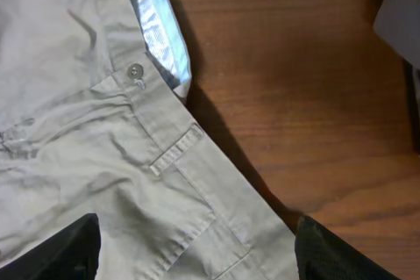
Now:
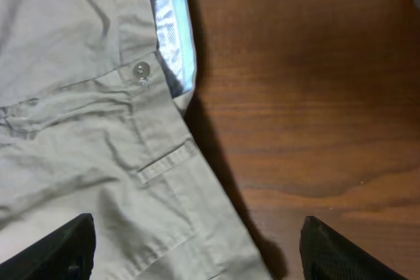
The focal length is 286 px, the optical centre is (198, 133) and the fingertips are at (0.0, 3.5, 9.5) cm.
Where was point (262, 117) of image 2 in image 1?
[242, 137]
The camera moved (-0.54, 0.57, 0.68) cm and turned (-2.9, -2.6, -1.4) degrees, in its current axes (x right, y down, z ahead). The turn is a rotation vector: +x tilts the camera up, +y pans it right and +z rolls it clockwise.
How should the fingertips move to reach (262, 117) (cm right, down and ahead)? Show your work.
Same point in image 1: (242, 137)
Lens distortion: small
Without the rotation = (242, 137) rotated by (2.9, 2.6, 1.4) degrees = (255, 124)
Disparity in x = 255 - 262 = -7 px, too small to triangulate
Estimated depth ≈ 23.6 cm
Right of the camera = (x - centre x) × depth / focal length = (262 - 198) × 23.6 / 286 = 5.3 cm
Down from the camera = (y - centre y) × depth / focal length = (117 - 133) × 23.6 / 286 = -1.3 cm
Offset = (right, down, depth) - fingertips = (5.3, -1.3, 23.6) - (0.0, 3.5, 9.5) = (5.3, -4.8, 14.1) cm
If I closed now, would that point be between the fingertips? no
